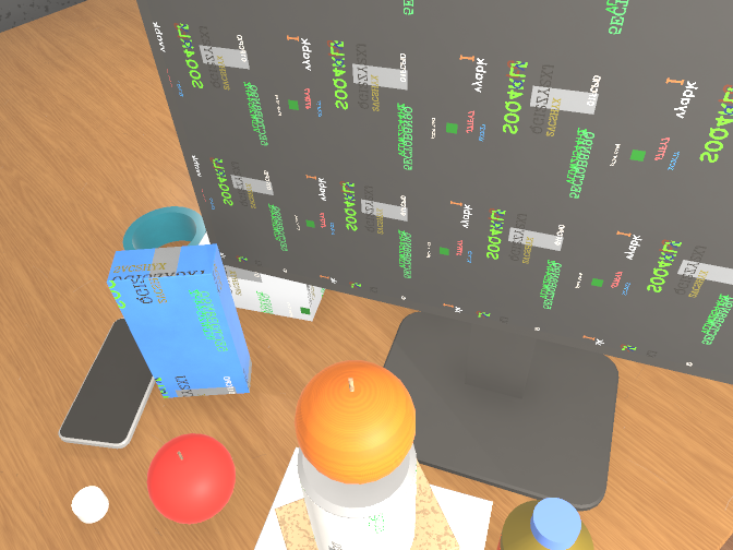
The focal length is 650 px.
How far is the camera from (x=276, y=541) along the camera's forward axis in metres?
0.532

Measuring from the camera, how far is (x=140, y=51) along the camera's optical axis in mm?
1161

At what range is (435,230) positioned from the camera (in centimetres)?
49.4

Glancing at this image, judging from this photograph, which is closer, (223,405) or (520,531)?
(520,531)

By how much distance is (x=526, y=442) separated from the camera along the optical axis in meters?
0.597

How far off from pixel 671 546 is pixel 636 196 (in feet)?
1.003

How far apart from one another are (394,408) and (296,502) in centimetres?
18.5

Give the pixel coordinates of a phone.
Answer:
(110, 394)

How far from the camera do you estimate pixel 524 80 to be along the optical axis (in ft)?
1.264

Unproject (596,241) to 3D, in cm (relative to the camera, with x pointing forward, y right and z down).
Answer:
(45.3, 15.6, -2.3)

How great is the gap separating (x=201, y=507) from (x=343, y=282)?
0.223 meters

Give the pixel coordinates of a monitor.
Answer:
[520,198]

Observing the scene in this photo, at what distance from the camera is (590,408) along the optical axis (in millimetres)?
619

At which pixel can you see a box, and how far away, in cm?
(182,319), 56.6 cm

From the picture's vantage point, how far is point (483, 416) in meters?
0.617

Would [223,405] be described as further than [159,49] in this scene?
Yes

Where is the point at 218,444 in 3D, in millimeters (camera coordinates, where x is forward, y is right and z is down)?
(559, -128, 147)

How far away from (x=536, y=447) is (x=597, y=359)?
0.398 feet

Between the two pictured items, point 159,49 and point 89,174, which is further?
point 89,174

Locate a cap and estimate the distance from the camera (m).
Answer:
(89, 504), 0.565 m

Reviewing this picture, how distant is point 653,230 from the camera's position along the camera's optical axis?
0.431 metres
